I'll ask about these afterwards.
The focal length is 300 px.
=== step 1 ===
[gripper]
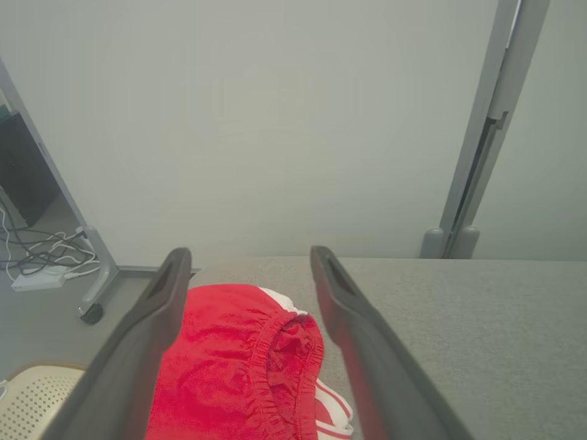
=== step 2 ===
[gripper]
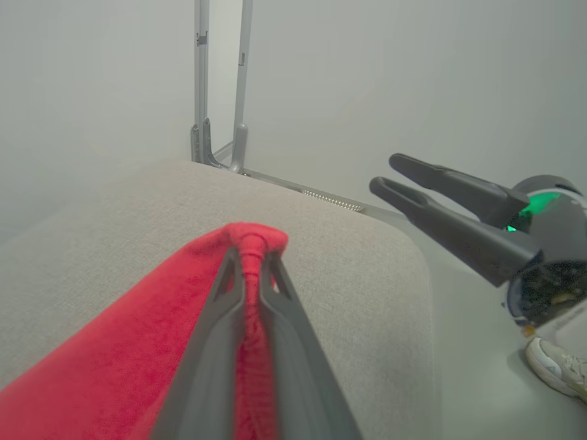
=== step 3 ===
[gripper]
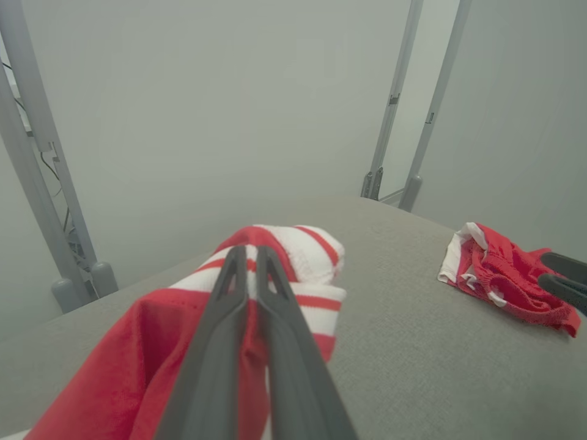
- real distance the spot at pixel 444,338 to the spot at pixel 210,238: 581 millimetres
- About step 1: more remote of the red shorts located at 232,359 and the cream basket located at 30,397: The cream basket
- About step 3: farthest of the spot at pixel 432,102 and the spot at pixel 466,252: The spot at pixel 432,102
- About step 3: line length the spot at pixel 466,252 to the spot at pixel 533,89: 619 millimetres
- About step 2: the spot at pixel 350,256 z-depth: 394 millimetres
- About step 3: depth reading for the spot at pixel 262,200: 855 millimetres
